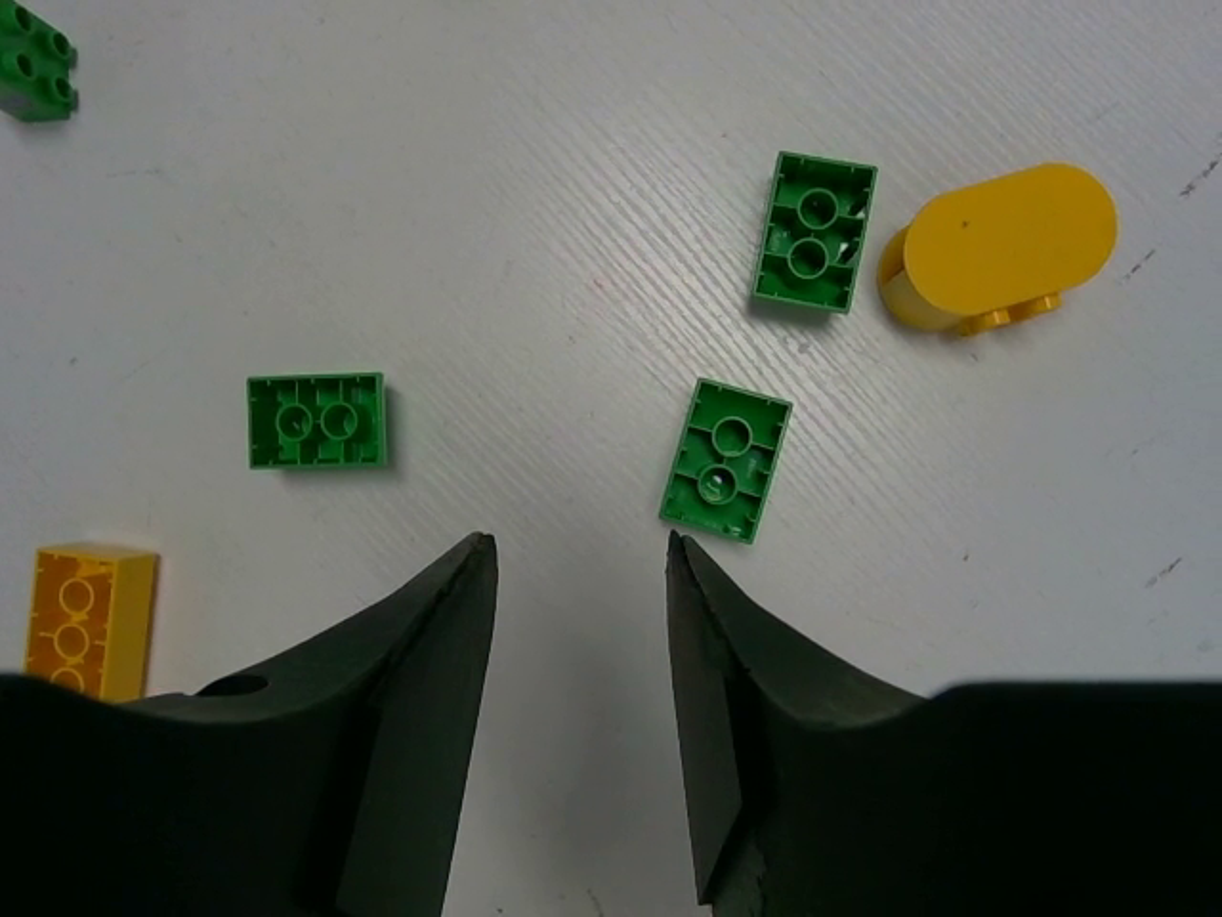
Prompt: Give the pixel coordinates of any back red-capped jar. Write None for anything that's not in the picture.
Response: None

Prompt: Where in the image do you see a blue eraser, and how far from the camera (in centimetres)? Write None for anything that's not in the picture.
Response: None

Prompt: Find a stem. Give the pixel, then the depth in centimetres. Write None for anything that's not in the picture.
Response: None

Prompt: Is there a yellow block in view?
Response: Yes.

